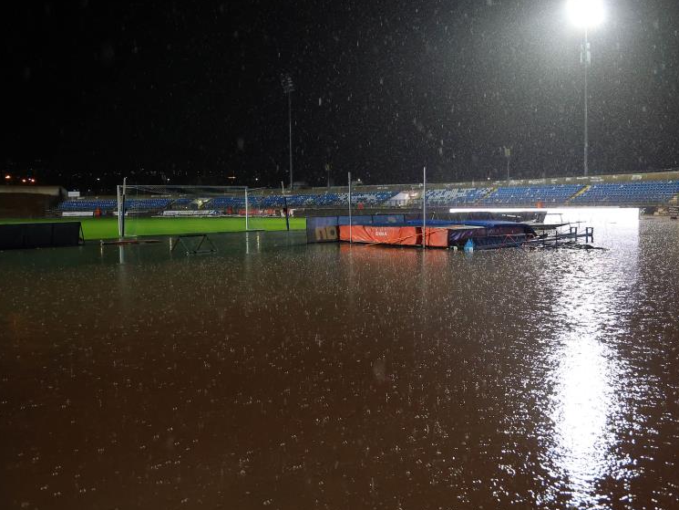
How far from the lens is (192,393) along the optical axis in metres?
5.20

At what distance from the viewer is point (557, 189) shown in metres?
53.4

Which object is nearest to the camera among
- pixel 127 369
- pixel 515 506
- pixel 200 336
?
pixel 515 506

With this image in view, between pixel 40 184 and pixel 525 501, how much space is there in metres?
81.1

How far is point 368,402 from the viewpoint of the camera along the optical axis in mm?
4773

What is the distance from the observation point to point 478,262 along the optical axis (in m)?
15.3

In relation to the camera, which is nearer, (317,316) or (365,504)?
(365,504)

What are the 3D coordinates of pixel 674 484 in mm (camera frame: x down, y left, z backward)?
(1385, -2021, -3238)

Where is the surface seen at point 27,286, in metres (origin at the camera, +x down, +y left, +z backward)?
(0.67, 6.69, -12.59)

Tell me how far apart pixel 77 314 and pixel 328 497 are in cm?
718

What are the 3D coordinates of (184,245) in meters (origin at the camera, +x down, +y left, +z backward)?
(-0.37, 6.21, -23.08)

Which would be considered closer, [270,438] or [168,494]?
[168,494]

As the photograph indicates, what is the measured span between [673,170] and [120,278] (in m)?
49.8

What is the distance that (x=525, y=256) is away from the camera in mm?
16470

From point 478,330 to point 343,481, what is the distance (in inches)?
166

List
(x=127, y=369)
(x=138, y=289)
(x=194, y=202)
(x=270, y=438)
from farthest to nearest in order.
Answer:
(x=194, y=202)
(x=138, y=289)
(x=127, y=369)
(x=270, y=438)

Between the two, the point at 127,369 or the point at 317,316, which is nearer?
the point at 127,369

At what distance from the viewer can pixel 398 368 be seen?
18.9 ft

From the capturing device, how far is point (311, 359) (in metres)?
6.15

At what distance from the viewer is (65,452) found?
13.2ft

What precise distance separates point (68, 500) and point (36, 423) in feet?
4.83

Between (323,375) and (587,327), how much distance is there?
12.5 ft

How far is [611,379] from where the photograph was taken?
5173 mm
